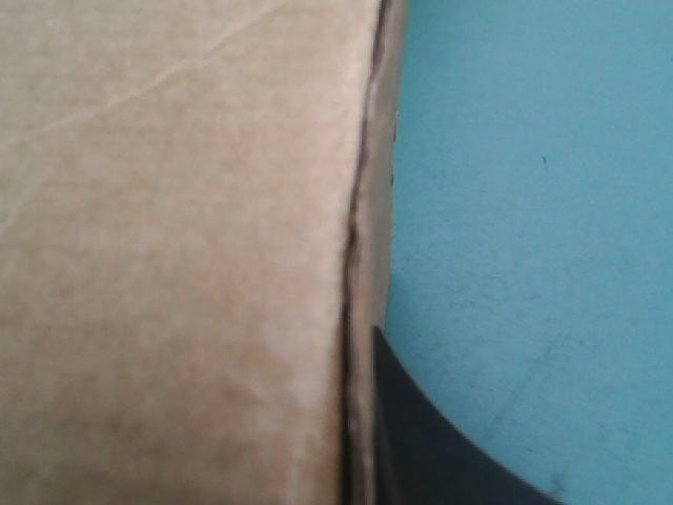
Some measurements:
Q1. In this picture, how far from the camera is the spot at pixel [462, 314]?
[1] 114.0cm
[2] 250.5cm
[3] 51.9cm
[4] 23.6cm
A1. [4] 23.6cm

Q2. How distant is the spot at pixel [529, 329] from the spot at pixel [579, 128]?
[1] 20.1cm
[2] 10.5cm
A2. [2] 10.5cm

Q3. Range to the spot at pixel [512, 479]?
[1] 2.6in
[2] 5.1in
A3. [1] 2.6in

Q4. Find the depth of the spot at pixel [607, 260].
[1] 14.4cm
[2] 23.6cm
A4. [2] 23.6cm

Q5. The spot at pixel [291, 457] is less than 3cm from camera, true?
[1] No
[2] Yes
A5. [1] No

